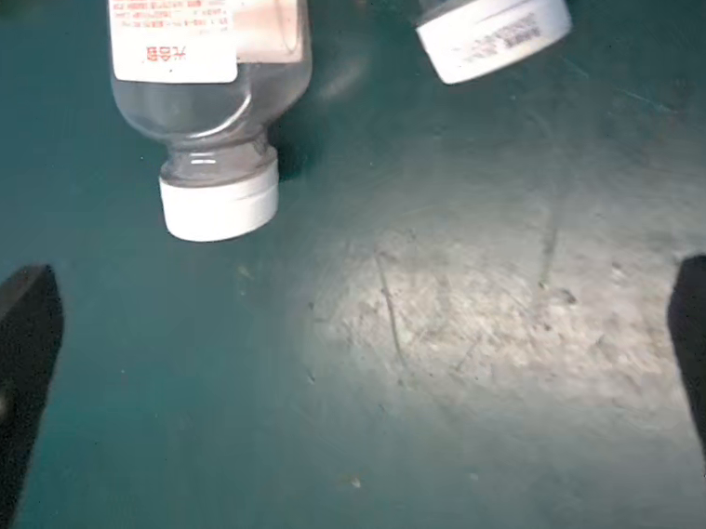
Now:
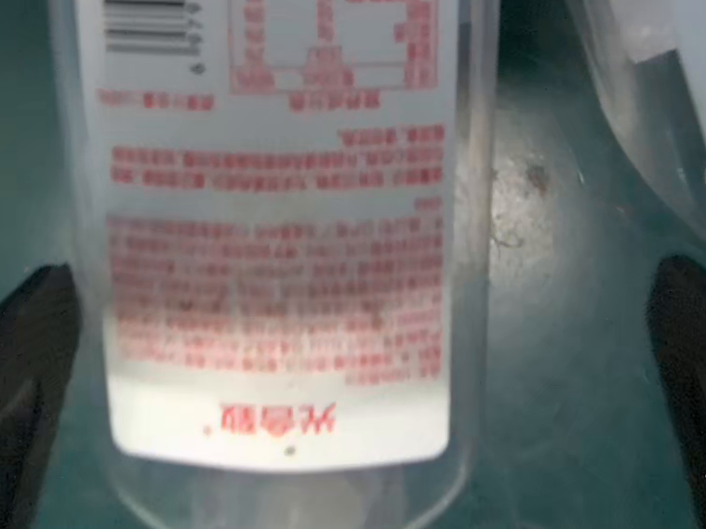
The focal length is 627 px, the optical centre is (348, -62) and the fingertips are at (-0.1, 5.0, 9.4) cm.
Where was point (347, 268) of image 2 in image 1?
out of view
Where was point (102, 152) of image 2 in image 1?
out of view
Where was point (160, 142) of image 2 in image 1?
out of view
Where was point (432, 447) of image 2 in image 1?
[229, 76]
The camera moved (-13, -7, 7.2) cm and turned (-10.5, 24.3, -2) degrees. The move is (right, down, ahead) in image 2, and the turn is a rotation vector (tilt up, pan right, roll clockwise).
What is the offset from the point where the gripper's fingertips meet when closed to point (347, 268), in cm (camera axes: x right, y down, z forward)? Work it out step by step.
Match in image 1: out of view, so can't triangulate
Estimated depth ~ 8.9 cm
Right of the camera ~ 0.0 cm
Down from the camera ~ 4.4 cm
From the fingertips = (right, down, depth) - fingertips = (0.0, 4.4, 8.9) - (-0.1, 5.0, 9.4) = (0.1, -0.6, -0.5) cm
Between the fingers? yes
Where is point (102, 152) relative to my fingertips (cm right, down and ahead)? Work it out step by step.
Match in image 1: out of view, so can't triangulate
Estimated depth ~ 8.8 cm
Right of the camera ~ -3.5 cm
Down from the camera ~ 2.8 cm
From the fingertips = (right, down, depth) - fingertips = (-3.5, 2.8, 8.8) - (-0.1, 5.0, 9.4) = (-3.4, -2.2, -0.6) cm
Between the fingers? no
